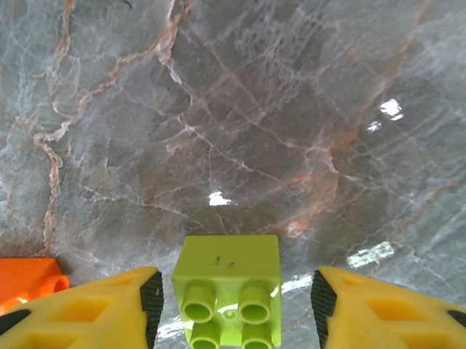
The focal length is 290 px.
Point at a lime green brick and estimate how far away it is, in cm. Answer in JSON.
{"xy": [229, 291], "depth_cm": 8.1}
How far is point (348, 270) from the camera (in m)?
0.100
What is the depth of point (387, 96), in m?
0.073
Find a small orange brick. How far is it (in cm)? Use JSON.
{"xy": [25, 280], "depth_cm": 9.9}
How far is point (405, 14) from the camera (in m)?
0.064
